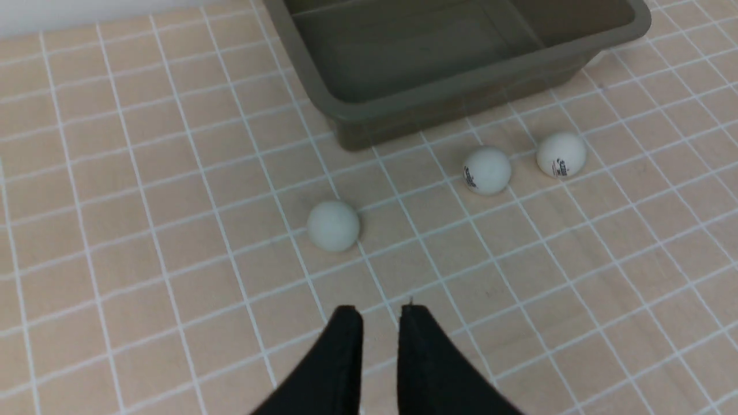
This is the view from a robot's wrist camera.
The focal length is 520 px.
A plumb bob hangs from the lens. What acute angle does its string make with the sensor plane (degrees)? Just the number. 61
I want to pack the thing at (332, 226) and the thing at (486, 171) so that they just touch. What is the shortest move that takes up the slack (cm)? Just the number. 9.9
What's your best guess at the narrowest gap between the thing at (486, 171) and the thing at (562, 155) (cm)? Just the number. 3.8
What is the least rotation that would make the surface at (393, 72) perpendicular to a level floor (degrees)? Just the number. 90
